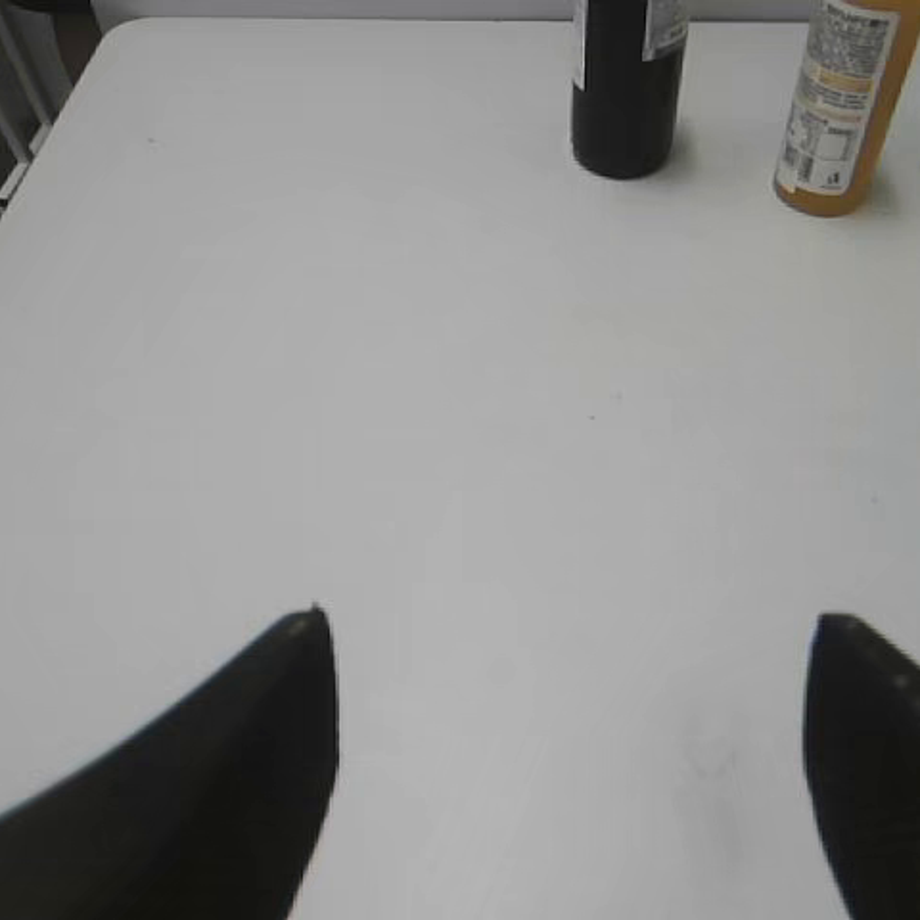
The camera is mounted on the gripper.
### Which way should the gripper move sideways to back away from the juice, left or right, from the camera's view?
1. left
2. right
1

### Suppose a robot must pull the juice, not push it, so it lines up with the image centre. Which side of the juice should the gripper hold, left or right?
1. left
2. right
1

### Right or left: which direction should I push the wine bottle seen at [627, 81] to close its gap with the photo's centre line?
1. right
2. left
2

